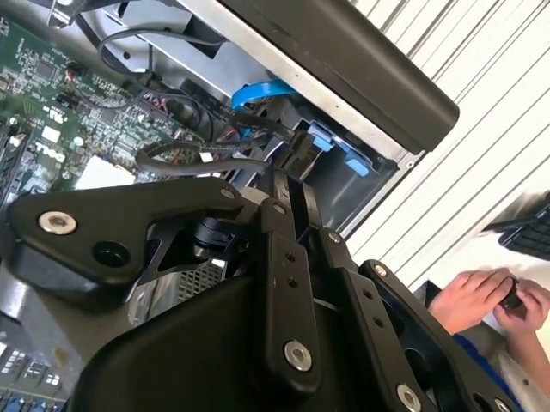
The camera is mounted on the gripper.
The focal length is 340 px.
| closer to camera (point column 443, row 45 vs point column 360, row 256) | Point column 443, row 45. |
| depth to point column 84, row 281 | 6.4 centimetres. |
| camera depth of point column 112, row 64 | 29.7 centimetres. |
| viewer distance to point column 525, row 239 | 59.0 centimetres. |
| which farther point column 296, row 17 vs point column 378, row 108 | Point column 378, row 108. |
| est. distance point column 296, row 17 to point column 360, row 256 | 36.0 centimetres. |
